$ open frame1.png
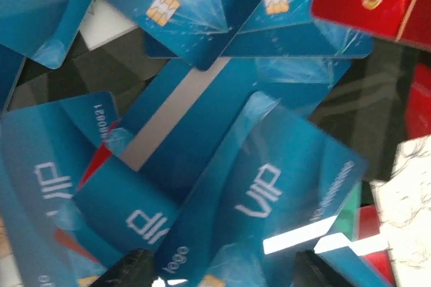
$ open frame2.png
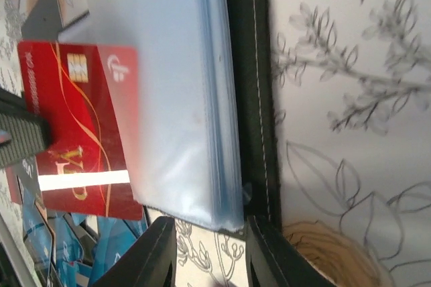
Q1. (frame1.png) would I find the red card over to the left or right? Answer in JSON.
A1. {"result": "right"}

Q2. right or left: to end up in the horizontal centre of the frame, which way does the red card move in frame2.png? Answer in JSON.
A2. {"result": "right"}

